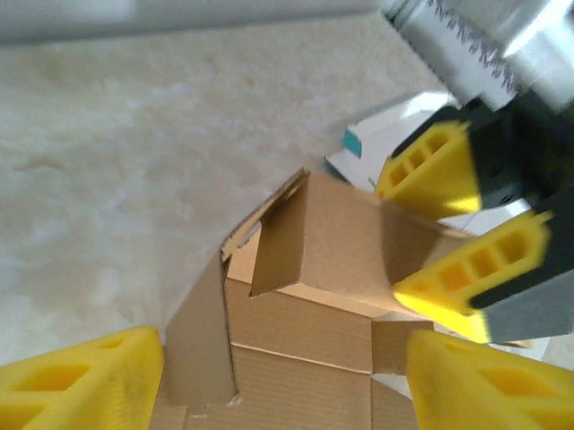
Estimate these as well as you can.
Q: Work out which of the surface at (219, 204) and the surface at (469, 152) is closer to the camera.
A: surface at (469, 152)
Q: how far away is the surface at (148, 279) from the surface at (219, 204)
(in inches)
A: 3.4
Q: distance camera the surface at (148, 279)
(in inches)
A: 9.9
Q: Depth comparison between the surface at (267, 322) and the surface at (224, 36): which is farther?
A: surface at (224, 36)
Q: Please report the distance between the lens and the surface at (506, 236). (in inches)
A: 4.9
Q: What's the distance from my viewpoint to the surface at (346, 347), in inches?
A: 11.5
